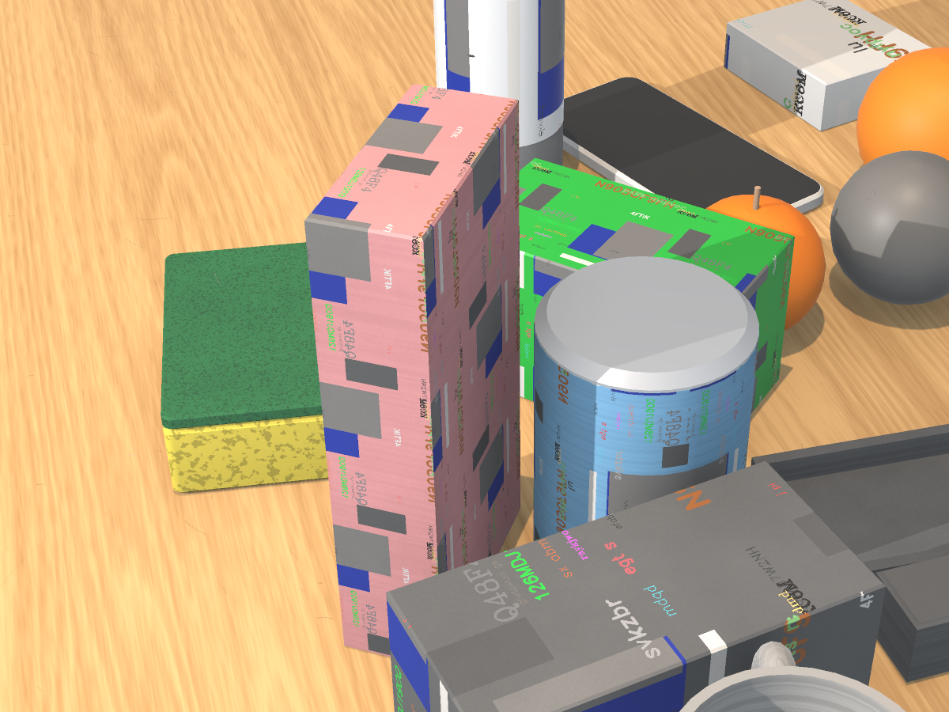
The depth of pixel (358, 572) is 562mm.
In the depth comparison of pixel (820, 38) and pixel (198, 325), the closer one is pixel (198, 325).
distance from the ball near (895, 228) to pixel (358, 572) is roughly 285mm
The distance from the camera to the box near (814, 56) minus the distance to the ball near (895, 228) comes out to 174mm.
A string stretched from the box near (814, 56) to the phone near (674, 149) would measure 100mm.
